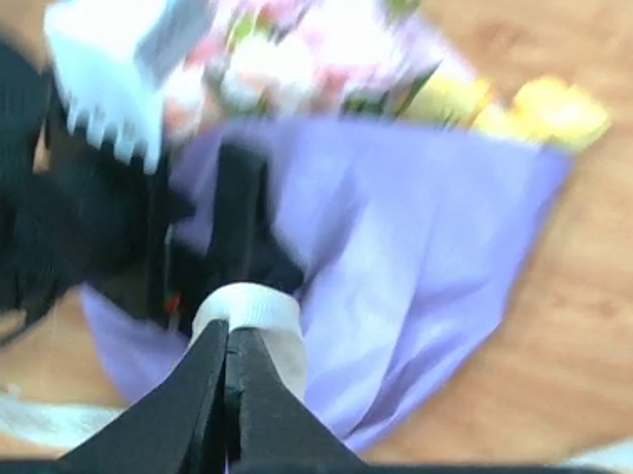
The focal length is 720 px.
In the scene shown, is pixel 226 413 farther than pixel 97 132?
No

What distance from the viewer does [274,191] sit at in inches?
15.25

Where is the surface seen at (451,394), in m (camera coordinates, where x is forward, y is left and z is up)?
(0.411, -0.076, -0.089)

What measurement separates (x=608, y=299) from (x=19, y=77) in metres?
0.360

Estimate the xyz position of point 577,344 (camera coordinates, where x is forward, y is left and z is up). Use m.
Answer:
(0.427, -0.150, -0.063)

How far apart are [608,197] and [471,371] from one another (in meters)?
0.149

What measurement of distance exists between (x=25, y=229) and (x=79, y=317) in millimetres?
195

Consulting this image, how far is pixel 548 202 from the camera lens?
1.386 ft

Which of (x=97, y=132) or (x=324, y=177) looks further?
(x=324, y=177)

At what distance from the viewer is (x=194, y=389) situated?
10.1 centimetres

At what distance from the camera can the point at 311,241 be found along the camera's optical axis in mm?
381

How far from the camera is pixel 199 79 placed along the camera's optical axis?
45.0 centimetres

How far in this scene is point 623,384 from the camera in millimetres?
418

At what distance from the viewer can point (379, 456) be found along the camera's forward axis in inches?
15.60

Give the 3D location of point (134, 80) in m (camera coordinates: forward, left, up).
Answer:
(0.265, 0.069, 0.059)

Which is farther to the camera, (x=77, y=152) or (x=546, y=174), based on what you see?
(x=546, y=174)

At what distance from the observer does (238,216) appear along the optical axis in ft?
0.970

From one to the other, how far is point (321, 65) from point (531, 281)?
0.591ft

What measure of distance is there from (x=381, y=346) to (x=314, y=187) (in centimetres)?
9.1

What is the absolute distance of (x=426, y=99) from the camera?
44.5 cm

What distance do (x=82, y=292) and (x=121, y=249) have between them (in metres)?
0.117

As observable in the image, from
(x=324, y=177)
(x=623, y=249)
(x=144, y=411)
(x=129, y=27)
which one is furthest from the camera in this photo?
(x=623, y=249)

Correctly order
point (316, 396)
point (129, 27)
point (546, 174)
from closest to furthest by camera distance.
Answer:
point (129, 27), point (316, 396), point (546, 174)
